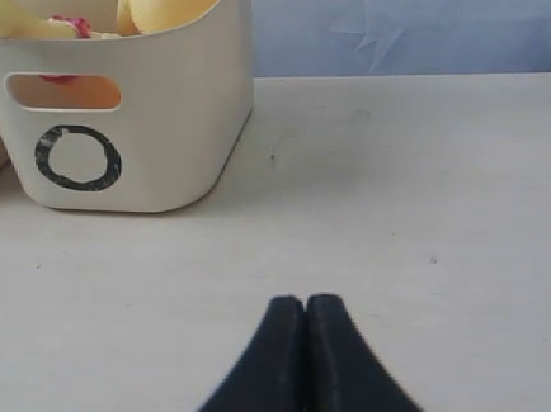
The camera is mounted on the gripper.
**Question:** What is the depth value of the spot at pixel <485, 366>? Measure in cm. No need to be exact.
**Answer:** The depth is 34 cm.

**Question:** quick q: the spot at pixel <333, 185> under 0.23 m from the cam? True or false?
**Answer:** false

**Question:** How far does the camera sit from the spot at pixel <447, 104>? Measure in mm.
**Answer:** Around 600 mm.

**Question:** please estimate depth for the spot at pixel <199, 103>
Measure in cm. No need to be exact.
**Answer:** Roughly 46 cm.

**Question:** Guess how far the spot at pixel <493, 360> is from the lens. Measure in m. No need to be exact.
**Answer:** It's 0.34 m away.

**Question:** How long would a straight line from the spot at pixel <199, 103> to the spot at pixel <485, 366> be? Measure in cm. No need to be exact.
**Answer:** Close to 26 cm.

